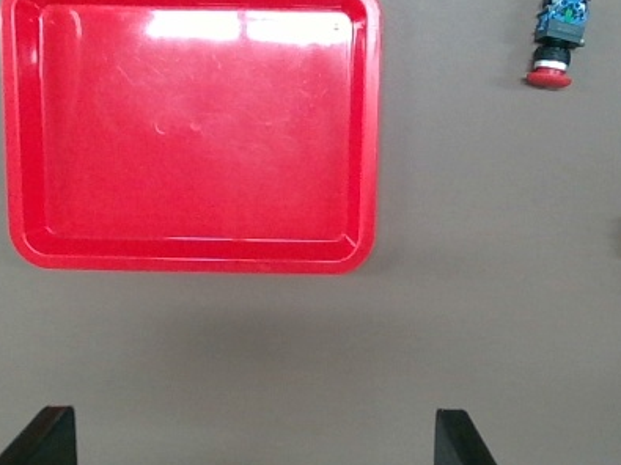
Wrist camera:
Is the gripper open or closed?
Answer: It is open.
Depth of the red tray at (192, 123) from the viewer? A rough figure will do. Say it as you would aloud.
Answer: Five hundred fifty-four millimetres.
Could you estimate how far pixel (334, 335) is from the camera? A rough figure will do. Say it as you would aloud.
Answer: Six hundred three millimetres.
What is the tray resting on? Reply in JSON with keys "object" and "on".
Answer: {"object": "tray", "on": "grey surface"}
camera to pixel (323, 266) distance pls
A rough figure will do. Say it as you would aloud.
Answer: Five hundred sixty-two millimetres.
Report the depth value at pixel (513, 244). A rough figure will do. Say it as you would aloud.
Answer: Five hundred eighty-nine millimetres.
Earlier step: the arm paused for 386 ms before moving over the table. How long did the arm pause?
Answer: 386 ms
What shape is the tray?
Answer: The tray is a rectangle with rounded corners.
